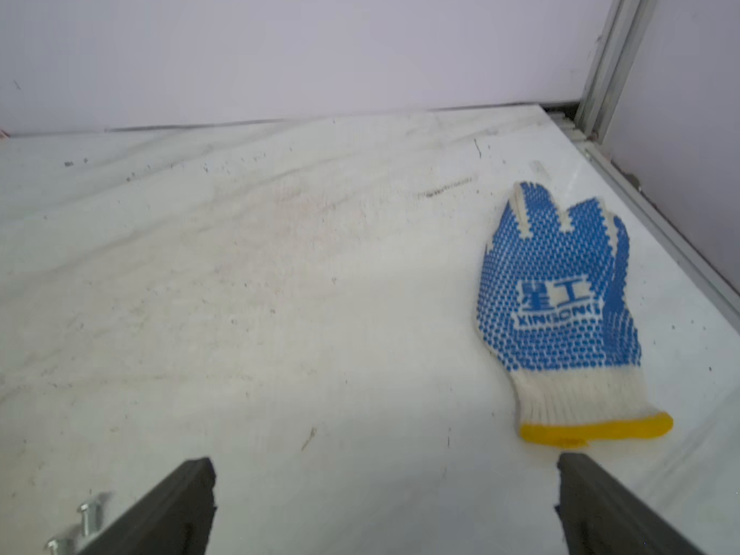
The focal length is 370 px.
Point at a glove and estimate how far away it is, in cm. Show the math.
Position in the image: (555, 319)
Endpoints: (481, 335), (624, 301)
Apparent size = √((624 − 481)² + (335 − 301)²) = 147 px
Physical size ≈ 9.2 cm
Distance from the camera = focal length × physical size / apparent size = 370 × 9.2 / 147 = 23.2 cm
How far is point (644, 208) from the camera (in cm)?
32.7
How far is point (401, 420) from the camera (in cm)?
20.0
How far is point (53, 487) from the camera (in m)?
0.180
